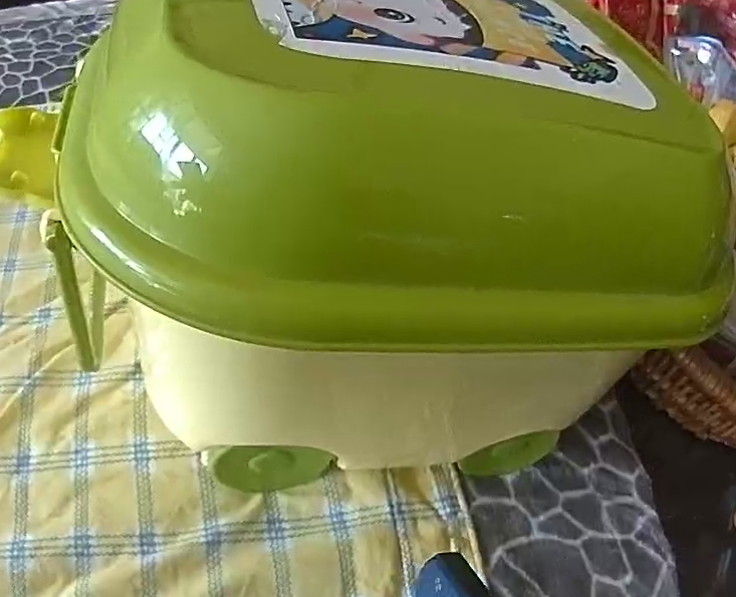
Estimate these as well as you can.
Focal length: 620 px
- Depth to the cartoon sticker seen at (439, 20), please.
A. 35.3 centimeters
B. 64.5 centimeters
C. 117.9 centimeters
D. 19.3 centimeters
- D.
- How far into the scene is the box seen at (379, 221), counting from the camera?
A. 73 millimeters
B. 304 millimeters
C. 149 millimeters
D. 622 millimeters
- C.
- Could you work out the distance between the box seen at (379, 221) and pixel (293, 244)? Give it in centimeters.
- 2.1 centimeters
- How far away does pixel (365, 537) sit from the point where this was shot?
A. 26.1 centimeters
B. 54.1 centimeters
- A.
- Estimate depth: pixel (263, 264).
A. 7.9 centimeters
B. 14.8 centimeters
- B.
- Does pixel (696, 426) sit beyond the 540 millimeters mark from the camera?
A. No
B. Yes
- A.
